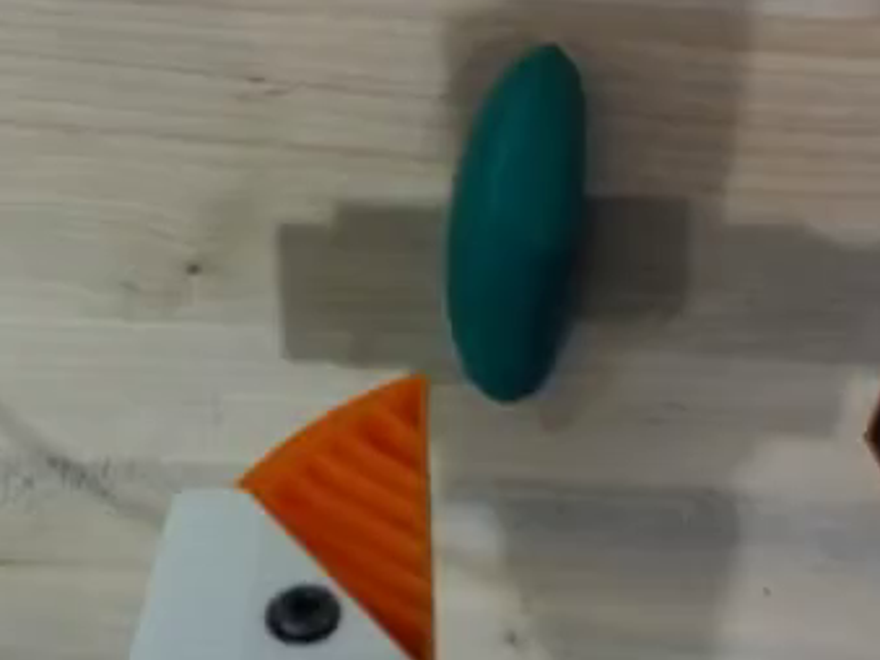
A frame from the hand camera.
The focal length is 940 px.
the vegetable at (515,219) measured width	1.4 inches
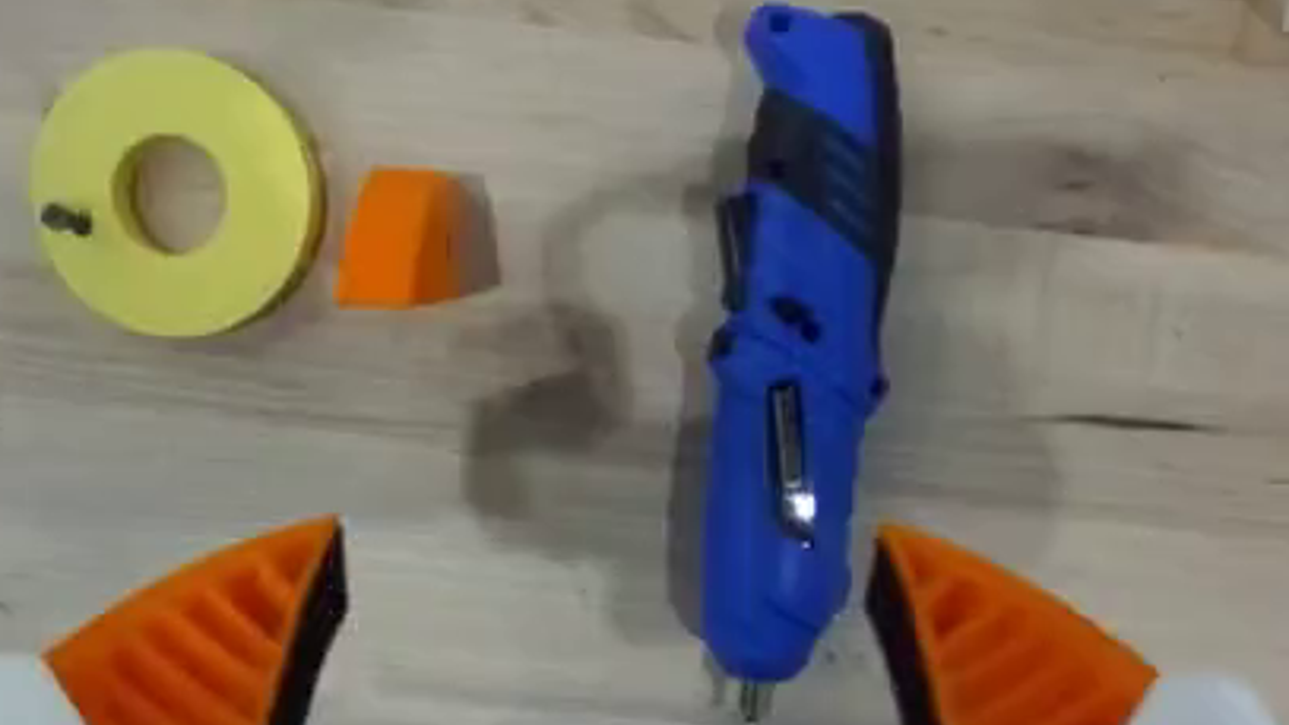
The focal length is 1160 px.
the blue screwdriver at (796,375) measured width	2.1 inches
